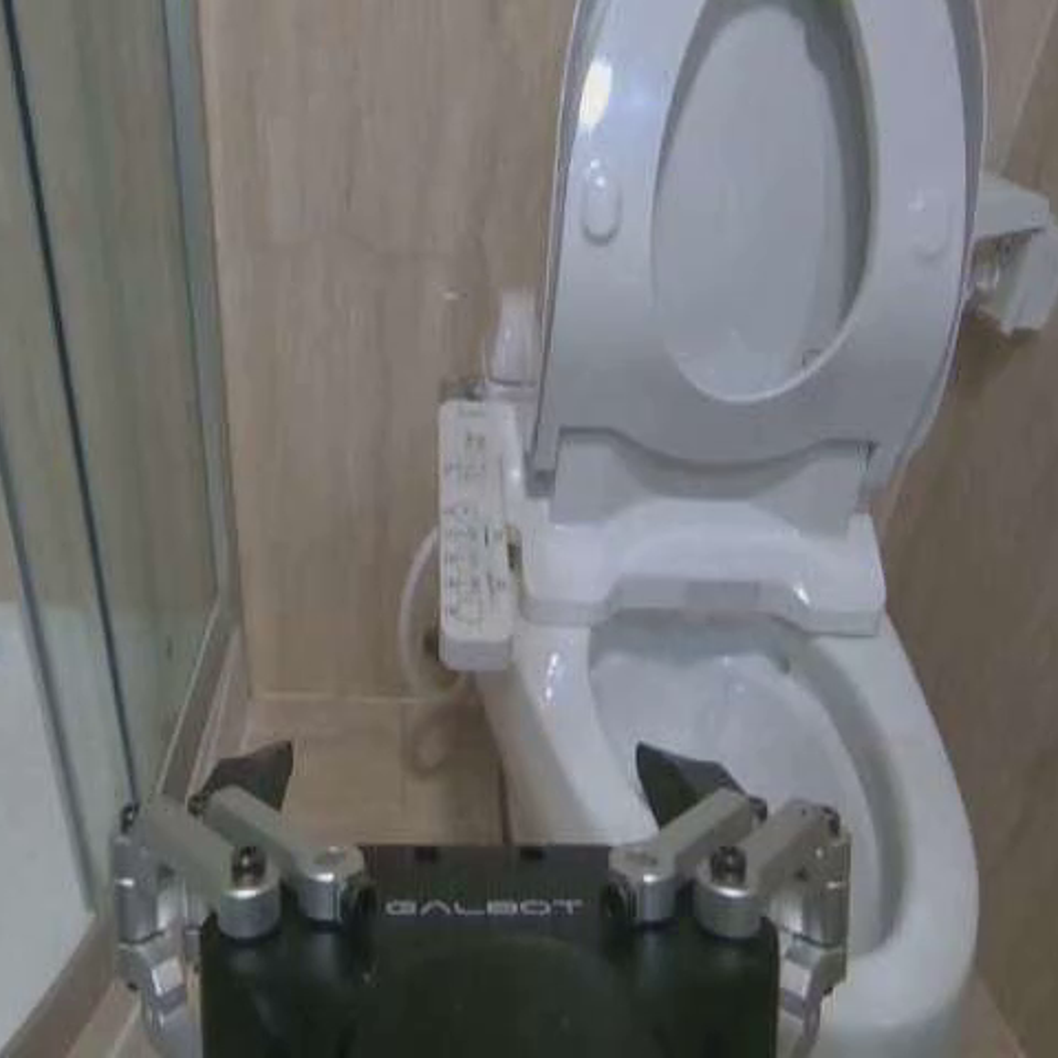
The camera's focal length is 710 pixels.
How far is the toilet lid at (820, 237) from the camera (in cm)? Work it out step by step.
Physical span ≈ 37.0 cm
Opposite edges: (553, 230), (969, 241)
Span in the image = √((969 - 553)² + (241 - 230)²) = 416 px
Depth = focal length · physical span / span in the image = 710 · 37.0 / 416 = 63.1 cm
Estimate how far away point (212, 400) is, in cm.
98.1
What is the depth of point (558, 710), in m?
0.604
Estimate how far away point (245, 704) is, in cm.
119.1
